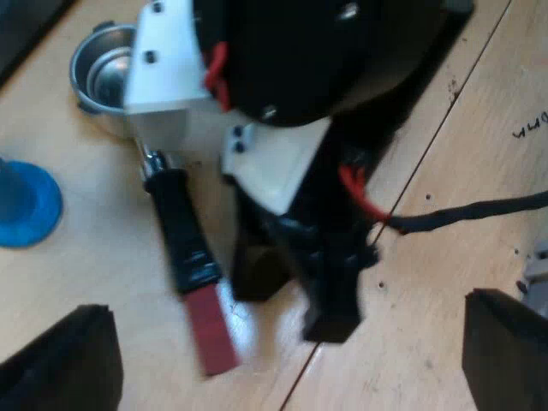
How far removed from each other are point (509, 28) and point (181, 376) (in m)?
0.339

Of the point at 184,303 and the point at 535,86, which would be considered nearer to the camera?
the point at 184,303

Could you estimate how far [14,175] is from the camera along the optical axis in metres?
0.261

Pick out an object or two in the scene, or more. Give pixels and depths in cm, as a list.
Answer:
- blue tamper (26,205): 27.9 cm
- tabletop (479,154): 36.1 cm

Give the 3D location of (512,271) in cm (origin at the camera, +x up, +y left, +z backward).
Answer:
(-3.4, -15.2, -34.4)

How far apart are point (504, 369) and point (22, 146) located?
0.301 metres

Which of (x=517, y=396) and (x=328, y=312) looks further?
(x=328, y=312)

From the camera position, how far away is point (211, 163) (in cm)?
32.9

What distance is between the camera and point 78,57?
293mm

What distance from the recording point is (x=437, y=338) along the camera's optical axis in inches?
12.78

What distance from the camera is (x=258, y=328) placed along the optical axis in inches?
12.17

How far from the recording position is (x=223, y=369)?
276 mm

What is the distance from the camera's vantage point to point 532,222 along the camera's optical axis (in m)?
0.355

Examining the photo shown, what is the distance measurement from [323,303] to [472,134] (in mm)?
227

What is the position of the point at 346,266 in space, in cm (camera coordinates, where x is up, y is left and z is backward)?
(-1.9, -2.6, -20.2)

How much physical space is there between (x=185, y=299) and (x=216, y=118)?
12.2 cm

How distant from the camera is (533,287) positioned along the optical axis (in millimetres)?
341

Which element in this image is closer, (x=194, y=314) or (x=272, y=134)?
(x=272, y=134)
